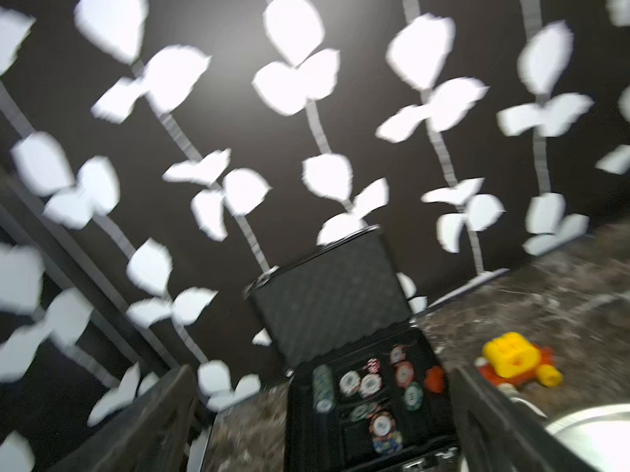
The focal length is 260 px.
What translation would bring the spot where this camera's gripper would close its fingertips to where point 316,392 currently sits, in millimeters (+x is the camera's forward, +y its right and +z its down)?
(401, 1, 223)

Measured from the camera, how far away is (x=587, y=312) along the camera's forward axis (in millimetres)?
441

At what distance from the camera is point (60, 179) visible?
46.1 cm

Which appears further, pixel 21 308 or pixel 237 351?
pixel 237 351

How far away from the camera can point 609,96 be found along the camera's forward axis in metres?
0.492

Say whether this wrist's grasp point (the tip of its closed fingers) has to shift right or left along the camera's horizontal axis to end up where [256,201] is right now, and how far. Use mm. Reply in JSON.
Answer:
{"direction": "left", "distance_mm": 114}

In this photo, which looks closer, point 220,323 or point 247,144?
point 247,144

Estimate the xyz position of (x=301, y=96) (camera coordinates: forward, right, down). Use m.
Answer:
(0.455, -0.024, -0.227)

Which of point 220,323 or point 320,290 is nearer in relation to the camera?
point 320,290

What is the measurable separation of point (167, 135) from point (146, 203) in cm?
12.3

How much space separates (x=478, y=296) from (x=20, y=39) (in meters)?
0.900

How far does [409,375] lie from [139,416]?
48.3 cm

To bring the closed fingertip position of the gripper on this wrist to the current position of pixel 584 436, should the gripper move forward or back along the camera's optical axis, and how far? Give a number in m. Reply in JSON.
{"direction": "forward", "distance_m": 0.118}

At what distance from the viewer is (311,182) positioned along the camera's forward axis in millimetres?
506

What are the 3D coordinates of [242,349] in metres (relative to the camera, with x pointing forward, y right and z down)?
(0.621, -0.166, 0.243)

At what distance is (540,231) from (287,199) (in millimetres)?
571

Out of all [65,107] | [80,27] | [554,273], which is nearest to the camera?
[80,27]

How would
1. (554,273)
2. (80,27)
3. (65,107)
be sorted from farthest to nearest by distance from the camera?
(554,273) → (65,107) → (80,27)

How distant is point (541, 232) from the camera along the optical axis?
58.5 cm

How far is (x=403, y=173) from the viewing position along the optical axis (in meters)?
0.516

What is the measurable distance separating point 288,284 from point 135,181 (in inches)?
12.85

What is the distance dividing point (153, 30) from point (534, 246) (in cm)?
84.3

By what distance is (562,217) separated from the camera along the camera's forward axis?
57.5 cm

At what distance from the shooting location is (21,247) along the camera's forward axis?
43.3cm

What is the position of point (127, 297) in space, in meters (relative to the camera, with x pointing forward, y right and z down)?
(0.552, -0.380, 0.117)

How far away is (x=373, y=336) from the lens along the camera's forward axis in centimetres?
55.1

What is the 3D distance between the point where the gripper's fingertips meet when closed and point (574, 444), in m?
0.263
